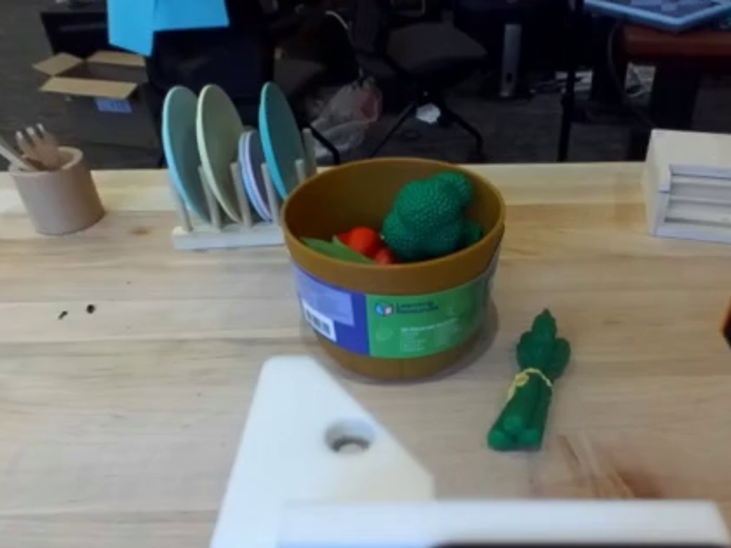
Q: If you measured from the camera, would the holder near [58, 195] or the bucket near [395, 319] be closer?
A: The bucket.
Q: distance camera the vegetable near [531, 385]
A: 36.3 centimeters.
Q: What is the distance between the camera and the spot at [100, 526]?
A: 34.3 centimeters.
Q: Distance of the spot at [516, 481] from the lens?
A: 33.9 centimeters.
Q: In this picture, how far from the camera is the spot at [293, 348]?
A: 44.4 centimeters.
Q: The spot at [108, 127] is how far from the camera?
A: 303.5 centimeters.
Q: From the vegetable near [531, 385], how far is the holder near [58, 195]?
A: 43.7 centimeters.
